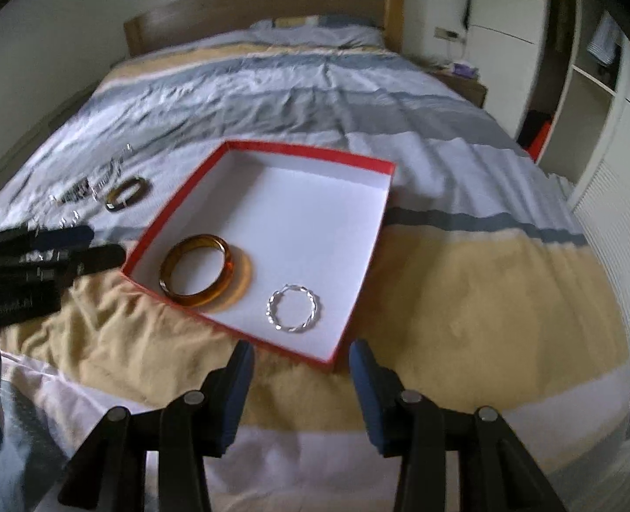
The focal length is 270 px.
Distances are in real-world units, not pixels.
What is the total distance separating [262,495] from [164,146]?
0.506 metres

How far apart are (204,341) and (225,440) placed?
147 millimetres

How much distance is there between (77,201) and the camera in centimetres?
32.1

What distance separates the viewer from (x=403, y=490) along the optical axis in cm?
4.0

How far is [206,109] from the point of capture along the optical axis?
496 mm

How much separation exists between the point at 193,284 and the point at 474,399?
253 millimetres

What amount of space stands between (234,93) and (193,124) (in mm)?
195

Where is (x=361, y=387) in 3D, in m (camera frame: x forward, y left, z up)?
(0.089, -0.018, -0.048)

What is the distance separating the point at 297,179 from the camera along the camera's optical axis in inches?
11.89

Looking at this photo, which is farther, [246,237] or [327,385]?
[246,237]

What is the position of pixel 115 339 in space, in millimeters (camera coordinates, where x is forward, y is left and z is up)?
(187, 182, -74)

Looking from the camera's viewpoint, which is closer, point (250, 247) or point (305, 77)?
point (250, 247)

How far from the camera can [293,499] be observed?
0.385ft

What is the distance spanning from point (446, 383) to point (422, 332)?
0.146 feet

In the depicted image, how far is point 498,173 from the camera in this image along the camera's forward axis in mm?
314

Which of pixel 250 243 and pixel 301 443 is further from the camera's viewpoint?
pixel 250 243

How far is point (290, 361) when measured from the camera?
0.185m

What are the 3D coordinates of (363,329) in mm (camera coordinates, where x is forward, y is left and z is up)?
(191, -36, -54)

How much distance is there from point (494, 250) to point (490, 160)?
0.663ft

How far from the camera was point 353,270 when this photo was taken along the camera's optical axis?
9.03 inches

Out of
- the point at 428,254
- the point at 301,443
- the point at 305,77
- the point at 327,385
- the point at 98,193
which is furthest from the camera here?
the point at 305,77

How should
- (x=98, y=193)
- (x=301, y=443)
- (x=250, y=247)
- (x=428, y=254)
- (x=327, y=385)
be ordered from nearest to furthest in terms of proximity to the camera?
(x=301, y=443), (x=327, y=385), (x=428, y=254), (x=250, y=247), (x=98, y=193)

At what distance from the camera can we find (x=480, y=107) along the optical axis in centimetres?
126.8
